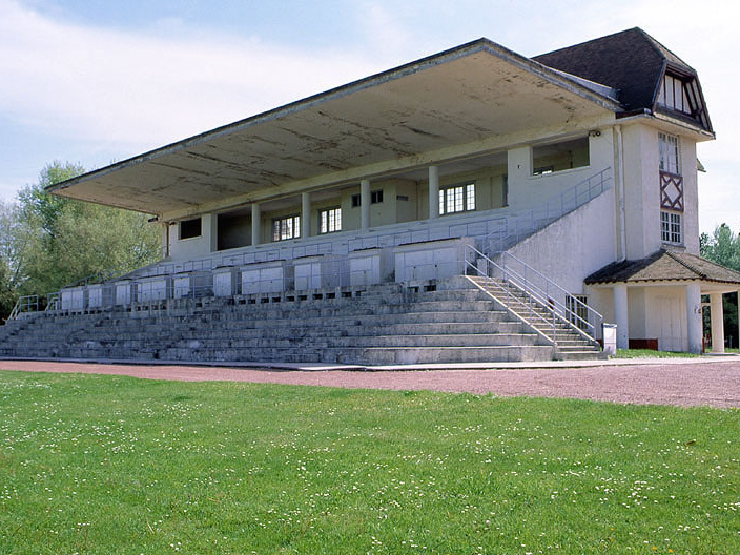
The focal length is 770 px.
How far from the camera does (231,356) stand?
24.9 m

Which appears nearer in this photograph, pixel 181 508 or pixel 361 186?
pixel 181 508

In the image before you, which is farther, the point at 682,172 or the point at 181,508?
the point at 682,172

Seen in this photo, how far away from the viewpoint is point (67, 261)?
5375cm

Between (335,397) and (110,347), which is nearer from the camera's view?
(335,397)

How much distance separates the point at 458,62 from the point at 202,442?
18.9 meters

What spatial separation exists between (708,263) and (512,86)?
12107 millimetres

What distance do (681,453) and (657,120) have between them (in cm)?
2578

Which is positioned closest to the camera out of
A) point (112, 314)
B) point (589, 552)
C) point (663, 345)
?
point (589, 552)

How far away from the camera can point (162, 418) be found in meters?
10.1

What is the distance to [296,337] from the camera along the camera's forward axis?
2428 cm

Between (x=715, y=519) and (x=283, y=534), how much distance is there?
9.53 feet

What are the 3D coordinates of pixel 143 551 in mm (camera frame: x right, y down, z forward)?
(-1459, 1764, 4936)

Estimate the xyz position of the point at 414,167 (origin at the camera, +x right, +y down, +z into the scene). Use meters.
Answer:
(2.15, -5.30, 37.19)

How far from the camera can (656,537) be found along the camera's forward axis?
4923 millimetres

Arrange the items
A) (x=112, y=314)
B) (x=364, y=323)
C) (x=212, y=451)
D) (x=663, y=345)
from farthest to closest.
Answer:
(x=112, y=314), (x=663, y=345), (x=364, y=323), (x=212, y=451)

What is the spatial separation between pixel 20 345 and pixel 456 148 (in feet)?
73.5

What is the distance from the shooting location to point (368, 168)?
129 feet

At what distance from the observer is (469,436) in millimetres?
8197

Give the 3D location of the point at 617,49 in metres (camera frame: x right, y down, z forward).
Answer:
(11.26, -10.36, 35.21)

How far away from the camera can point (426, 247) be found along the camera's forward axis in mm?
27236

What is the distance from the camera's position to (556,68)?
37.2 metres

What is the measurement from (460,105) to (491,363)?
12.4 metres
